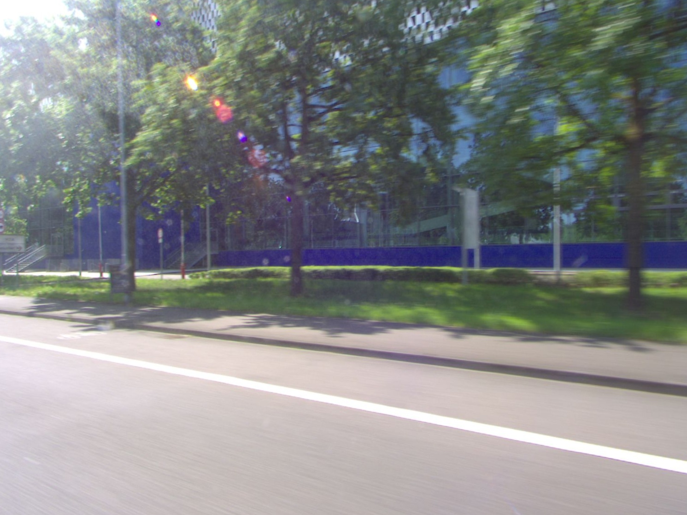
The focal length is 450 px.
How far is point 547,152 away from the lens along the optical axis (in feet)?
47.5

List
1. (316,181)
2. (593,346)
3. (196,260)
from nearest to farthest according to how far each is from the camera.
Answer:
(593,346) → (316,181) → (196,260)

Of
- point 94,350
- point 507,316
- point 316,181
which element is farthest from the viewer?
point 316,181

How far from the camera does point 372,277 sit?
71.8 ft

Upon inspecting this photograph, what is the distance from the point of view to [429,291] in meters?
17.8

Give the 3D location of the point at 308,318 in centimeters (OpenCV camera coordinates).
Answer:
(-85, 138, 1072)

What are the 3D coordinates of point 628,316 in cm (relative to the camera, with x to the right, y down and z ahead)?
(660, 132, 1064)

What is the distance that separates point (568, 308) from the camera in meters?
11.6

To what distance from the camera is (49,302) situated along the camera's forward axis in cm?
1571

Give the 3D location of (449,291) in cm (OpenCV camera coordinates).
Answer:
(405, 126, 1732)

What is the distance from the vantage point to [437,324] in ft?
30.8

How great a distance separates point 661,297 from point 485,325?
28.9 feet

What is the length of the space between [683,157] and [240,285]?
17707 millimetres

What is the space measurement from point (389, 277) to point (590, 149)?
11011 mm

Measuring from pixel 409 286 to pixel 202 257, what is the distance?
31.8 metres

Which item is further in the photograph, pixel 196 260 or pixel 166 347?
pixel 196 260

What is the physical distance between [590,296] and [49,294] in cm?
1985

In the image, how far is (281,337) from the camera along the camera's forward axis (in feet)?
27.7

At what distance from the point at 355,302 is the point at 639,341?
25.4ft

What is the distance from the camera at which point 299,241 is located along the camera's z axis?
52.6 ft

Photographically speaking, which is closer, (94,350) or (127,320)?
(94,350)

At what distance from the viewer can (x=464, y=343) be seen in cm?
760

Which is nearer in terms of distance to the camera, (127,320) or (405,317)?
(405,317)
